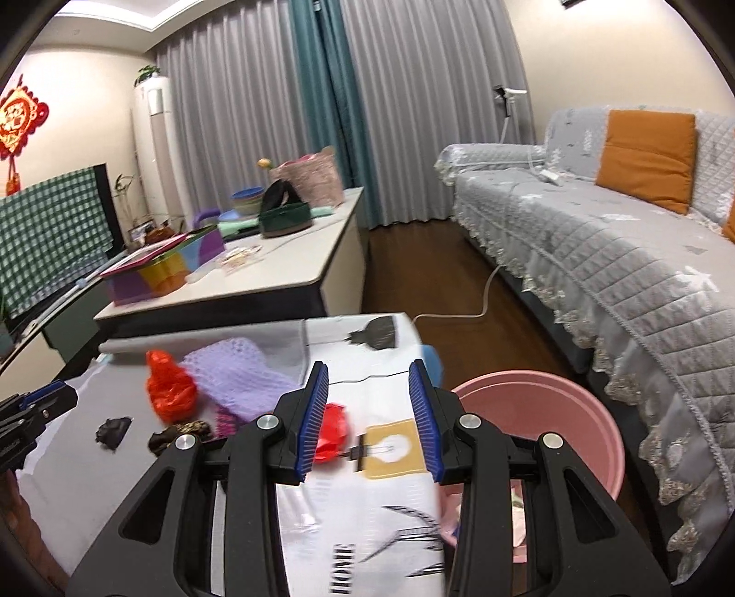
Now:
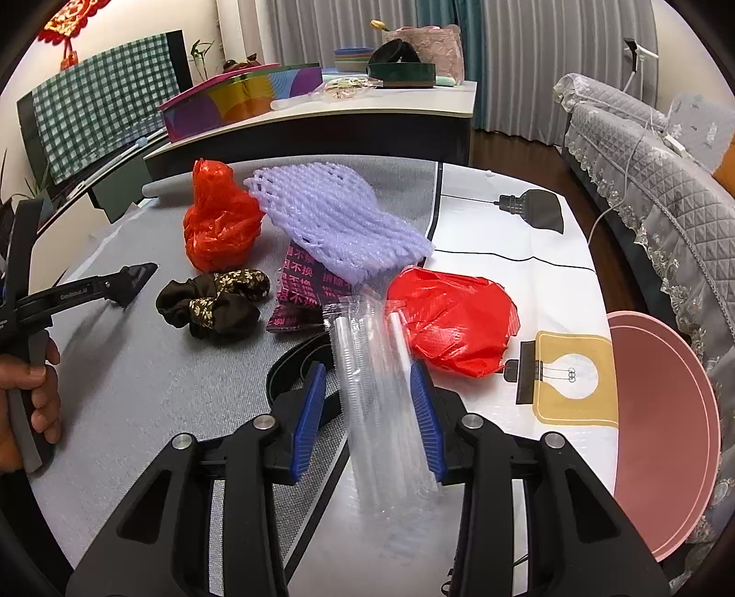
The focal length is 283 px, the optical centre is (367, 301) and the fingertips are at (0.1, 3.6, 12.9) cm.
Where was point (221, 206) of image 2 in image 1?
[170, 381]
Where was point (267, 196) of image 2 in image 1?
[196, 375]
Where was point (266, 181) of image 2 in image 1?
[193, 364]
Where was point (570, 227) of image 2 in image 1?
[404, 338]
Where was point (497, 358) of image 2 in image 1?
[334, 450]
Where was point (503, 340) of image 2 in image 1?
[337, 440]
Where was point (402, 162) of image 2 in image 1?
[279, 325]
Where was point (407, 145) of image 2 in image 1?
[285, 306]
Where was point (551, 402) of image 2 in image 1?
[376, 467]
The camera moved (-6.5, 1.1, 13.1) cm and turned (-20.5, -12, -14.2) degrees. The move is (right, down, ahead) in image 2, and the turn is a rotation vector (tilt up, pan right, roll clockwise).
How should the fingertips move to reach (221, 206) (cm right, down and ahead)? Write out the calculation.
In image 1: (170, 381)
Lens distortion: too large to triangulate
Depth by eye ~ 19.6 cm
Right of the camera ~ -11.7 cm
Down from the camera ~ -7.6 cm
From the fingertips = (right, down, depth) - fingertips = (-11.7, -7.6, 19.6) - (0.1, 3.6, 12.9) = (-11.8, -11.2, 6.7) cm
Between the fingers? no
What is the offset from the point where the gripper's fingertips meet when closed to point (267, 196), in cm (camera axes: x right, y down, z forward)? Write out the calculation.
In image 1: (196, 375)
Lens distortion: too large to triangulate
Depth by eye ~ 18.9 cm
Right of the camera ~ -7.4 cm
Down from the camera ~ -7.7 cm
From the fingertips = (right, down, depth) - fingertips = (-7.4, -7.7, 18.9) - (0.1, 3.6, 12.9) = (-7.5, -11.3, 6.0) cm
Between the fingers? no
